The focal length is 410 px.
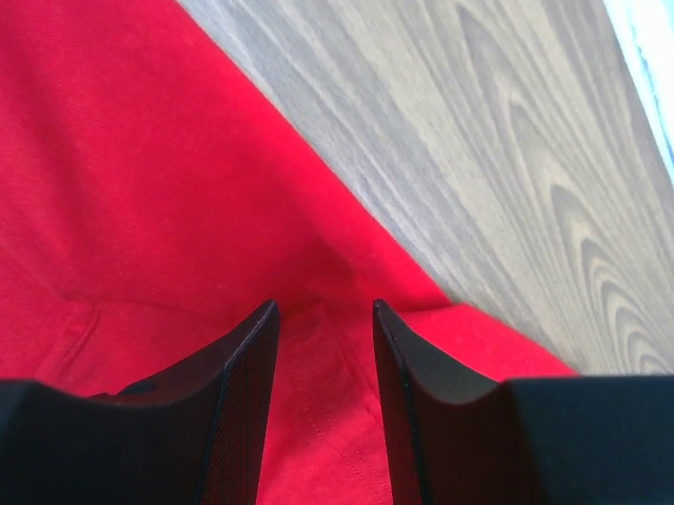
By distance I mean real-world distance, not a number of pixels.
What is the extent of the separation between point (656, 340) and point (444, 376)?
230 mm

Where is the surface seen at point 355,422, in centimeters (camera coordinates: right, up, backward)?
(0.7, -7.1, -17.5)

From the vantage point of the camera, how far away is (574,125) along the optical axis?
0.190 m

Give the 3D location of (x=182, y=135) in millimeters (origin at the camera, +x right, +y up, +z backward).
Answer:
(-51, 39, -134)

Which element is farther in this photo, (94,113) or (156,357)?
(156,357)

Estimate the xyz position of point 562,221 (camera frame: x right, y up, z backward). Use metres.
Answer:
(0.108, 0.016, -0.199)

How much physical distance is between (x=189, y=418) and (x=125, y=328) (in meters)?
0.092

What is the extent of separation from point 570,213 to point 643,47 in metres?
0.085

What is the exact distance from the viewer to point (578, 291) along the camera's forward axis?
0.212m

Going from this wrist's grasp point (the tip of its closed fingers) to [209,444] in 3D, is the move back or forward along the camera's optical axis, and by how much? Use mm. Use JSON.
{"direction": "back", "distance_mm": 76}

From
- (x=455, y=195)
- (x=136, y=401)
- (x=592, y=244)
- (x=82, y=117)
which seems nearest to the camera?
(x=136, y=401)

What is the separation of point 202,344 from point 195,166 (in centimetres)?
6.4

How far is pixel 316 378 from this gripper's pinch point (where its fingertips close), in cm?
3.6

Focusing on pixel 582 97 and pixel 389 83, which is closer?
pixel 389 83

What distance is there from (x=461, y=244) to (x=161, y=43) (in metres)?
0.137

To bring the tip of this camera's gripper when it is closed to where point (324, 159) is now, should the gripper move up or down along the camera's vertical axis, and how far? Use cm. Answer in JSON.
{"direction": "up", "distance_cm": 5.6}

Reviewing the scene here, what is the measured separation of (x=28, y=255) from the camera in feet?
0.421

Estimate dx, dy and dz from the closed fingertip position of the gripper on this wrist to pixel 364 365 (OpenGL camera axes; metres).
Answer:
(0.016, -0.027, -0.023)

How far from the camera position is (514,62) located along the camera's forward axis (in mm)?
174

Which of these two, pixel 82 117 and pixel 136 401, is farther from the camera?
pixel 82 117

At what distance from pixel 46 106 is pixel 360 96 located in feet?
0.335

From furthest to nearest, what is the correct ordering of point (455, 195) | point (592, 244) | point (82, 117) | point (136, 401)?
point (592, 244)
point (455, 195)
point (82, 117)
point (136, 401)

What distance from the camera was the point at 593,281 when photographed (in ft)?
0.700

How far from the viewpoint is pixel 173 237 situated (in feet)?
0.457

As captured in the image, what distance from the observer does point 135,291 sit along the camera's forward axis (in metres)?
0.141

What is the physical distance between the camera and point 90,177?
12.7cm

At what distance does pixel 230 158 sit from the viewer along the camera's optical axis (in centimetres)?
14.0
